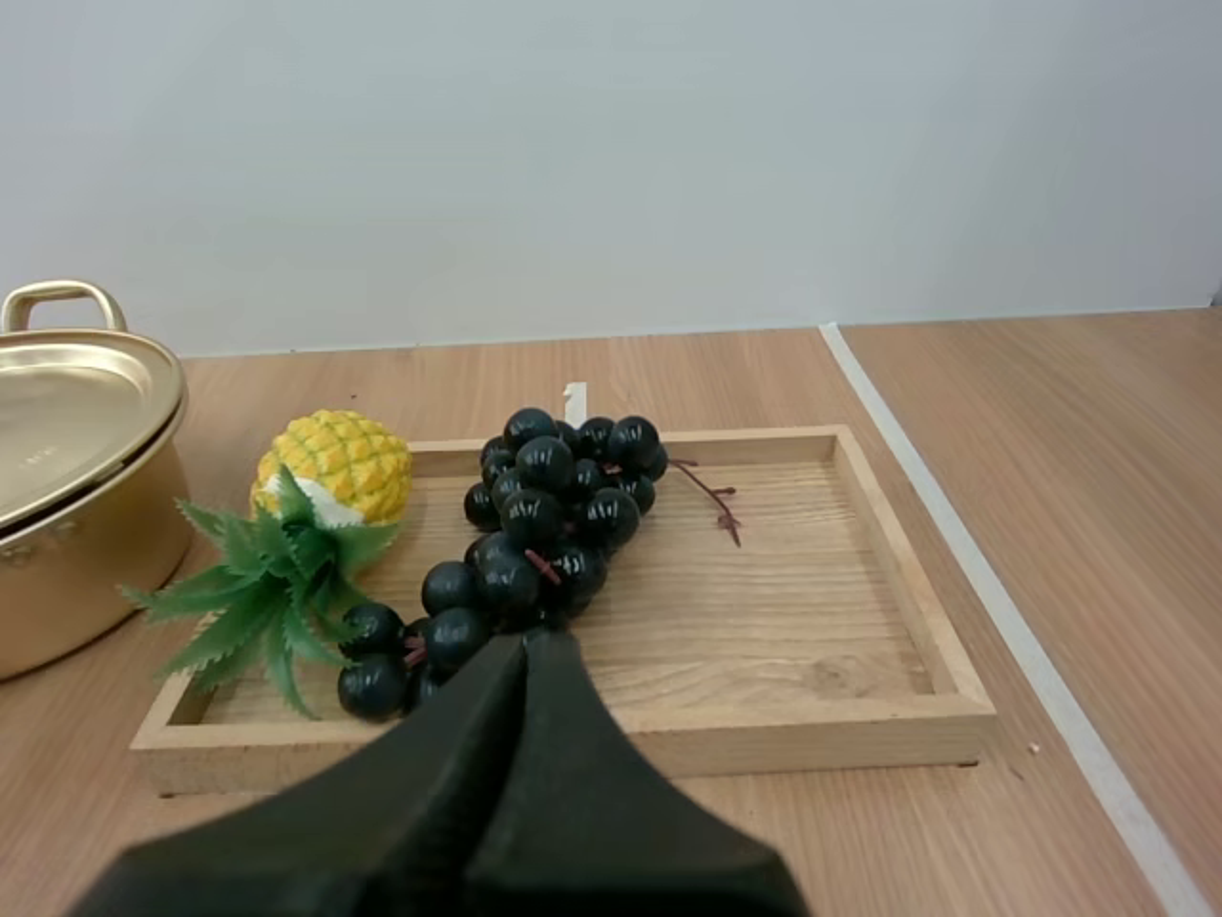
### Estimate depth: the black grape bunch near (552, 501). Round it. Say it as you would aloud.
twenty-five centimetres

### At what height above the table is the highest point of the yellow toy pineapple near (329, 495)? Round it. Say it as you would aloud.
seven centimetres

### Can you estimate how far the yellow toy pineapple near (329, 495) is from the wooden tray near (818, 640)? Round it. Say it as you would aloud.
eighteen centimetres

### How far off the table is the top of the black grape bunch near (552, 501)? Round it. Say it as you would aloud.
seven centimetres

